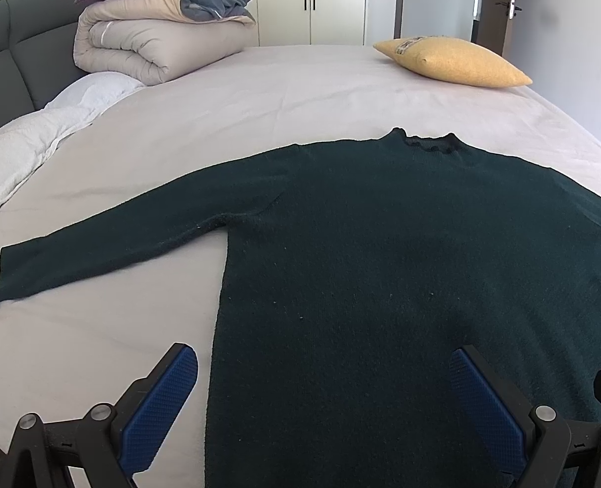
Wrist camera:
Q: Give me the range from the camera to point (483, 263). I need it in inches. No need to be exact.
A: Approximately 9in
Q: Compute the depth of the sheet seen at (282, 88) in camera coordinates. I need it in inches. No need to be exact.
A: Approximately 28in
Q: Which one is closer up, point (144, 123) or point (469, 373)?
A: Point (469, 373)
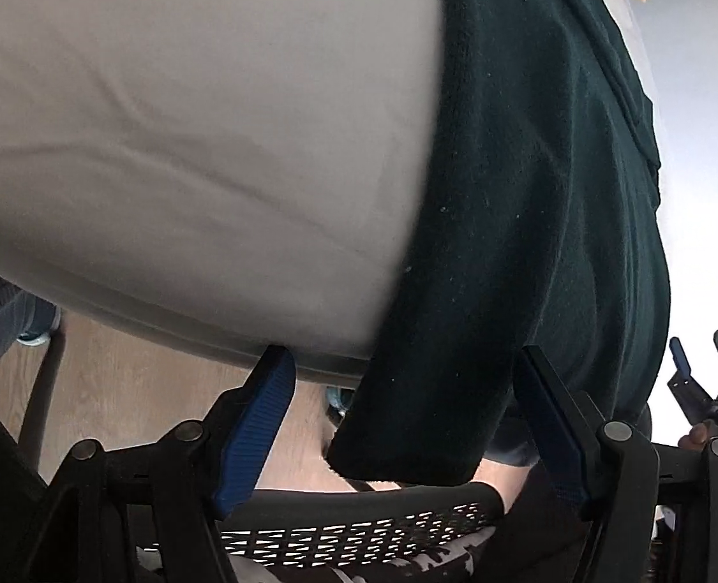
Q: Give me the range from the camera to point (392, 569). I need it in inches. No need to be exact.
A: Approximately 11in
Q: Compute the depth of point (697, 286) in camera coordinates. I need it in inches. No need to be exact.
A: Approximately 46in
Q: Which one is closer up, point (346, 509) or point (126, 427)?
A: Point (346, 509)
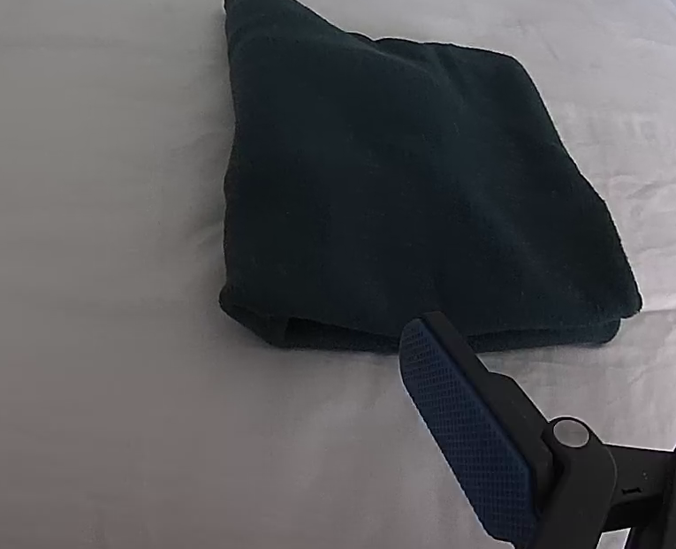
Q: Give me the range from the camera to the dark cloth seen at (404, 171). I need it in inches. No need to be exact.
A: Approximately 12in
Q: Compute the depth of point (607, 292) in camera coordinates. I need it in inches. No need to be exact.
A: Approximately 11in
Q: Which one is closer up, point (363, 379) or point (260, 43)?
A: Point (363, 379)
